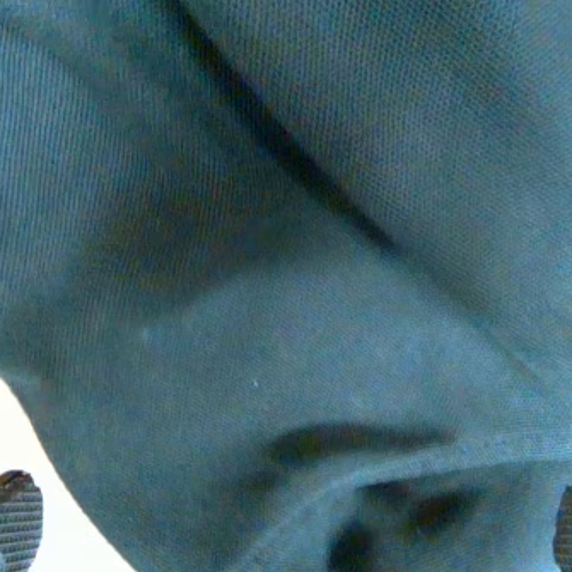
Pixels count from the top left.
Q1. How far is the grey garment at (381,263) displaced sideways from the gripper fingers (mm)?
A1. right 18 mm

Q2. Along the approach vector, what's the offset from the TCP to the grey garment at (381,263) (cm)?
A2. 4.4 cm

